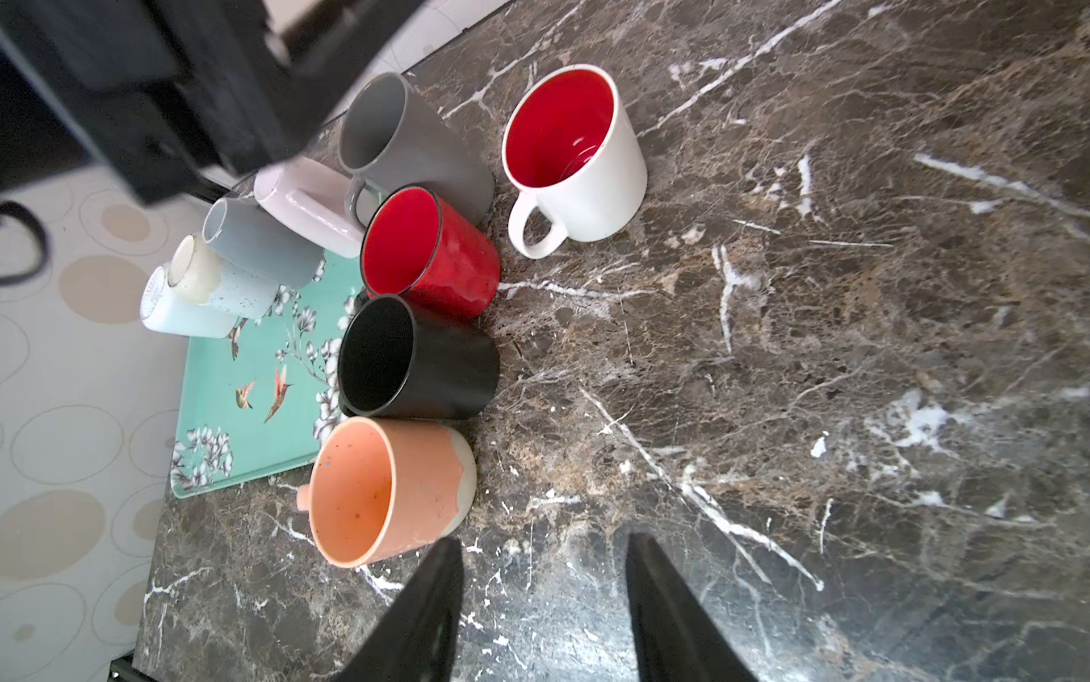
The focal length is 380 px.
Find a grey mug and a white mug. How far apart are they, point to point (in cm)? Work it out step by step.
Grey mug: at (399, 148), depth ≈ 28.4 cm
White mug: at (558, 148), depth ≈ 29.9 cm
Gap in the image plane ≈ 11.9 cm
Depth gap = 29.9 - 28.4 = 1.5 cm
Straight-line distance = √(gap in the image plane² + depth gap²) = √(11.9² + 1.5²) = 12.0 cm
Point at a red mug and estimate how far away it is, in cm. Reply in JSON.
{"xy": [429, 268], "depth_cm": 27.6}
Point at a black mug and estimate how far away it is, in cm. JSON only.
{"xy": [418, 365], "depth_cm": 24.9}
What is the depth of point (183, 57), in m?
0.076
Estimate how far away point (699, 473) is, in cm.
24.1
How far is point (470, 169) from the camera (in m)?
0.341
